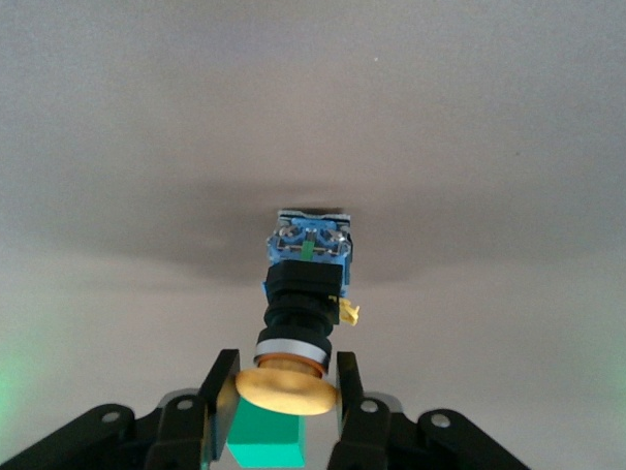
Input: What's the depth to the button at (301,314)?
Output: 15.2 cm
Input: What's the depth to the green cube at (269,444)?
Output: 25.9 cm
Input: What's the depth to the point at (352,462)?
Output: 8.6 cm
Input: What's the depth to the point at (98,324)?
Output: 25.1 cm
